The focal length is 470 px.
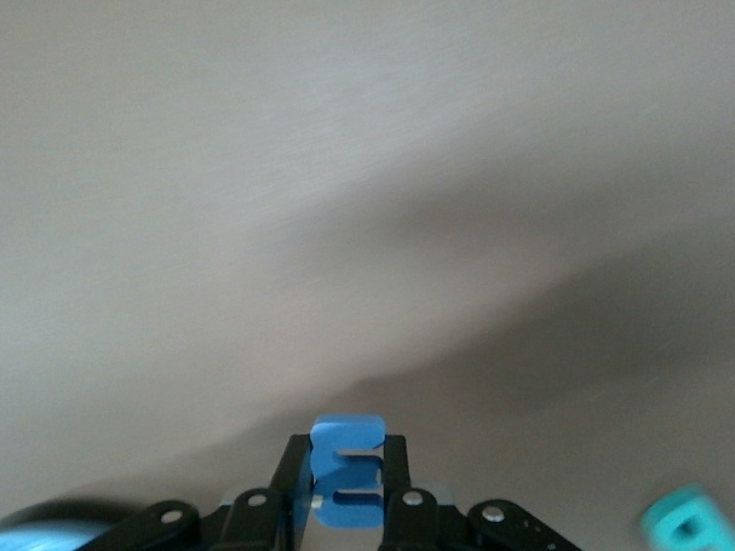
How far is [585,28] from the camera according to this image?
157mm

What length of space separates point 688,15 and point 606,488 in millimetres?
179

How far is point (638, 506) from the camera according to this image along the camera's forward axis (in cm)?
19.1

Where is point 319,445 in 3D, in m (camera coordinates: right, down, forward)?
(-0.015, 0.053, 0.144)

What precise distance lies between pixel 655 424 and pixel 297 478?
0.144 metres

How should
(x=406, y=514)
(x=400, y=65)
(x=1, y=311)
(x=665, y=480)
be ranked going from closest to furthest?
(x=406, y=514) < (x=400, y=65) < (x=665, y=480) < (x=1, y=311)

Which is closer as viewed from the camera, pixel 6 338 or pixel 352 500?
pixel 352 500

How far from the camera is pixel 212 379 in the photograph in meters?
0.203

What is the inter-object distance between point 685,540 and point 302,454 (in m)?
0.163

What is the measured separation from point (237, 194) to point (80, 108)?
0.230 ft

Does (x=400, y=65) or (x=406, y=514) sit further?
(x=400, y=65)

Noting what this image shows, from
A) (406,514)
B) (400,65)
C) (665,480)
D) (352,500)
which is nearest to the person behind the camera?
(406,514)

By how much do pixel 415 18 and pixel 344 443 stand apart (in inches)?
5.67

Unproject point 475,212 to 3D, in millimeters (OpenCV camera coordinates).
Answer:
(40, -23, 174)

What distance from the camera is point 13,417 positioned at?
0.220 metres

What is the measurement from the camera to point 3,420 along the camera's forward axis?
221 mm

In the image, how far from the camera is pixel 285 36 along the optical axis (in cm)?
17.0

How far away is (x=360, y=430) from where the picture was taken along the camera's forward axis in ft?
0.466

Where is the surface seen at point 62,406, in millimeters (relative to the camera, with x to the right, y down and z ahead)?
(-140, 60, 215)

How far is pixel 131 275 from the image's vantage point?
0.648 feet

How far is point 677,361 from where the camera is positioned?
0.176m

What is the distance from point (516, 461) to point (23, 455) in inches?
9.03

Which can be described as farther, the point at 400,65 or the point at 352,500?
the point at 400,65
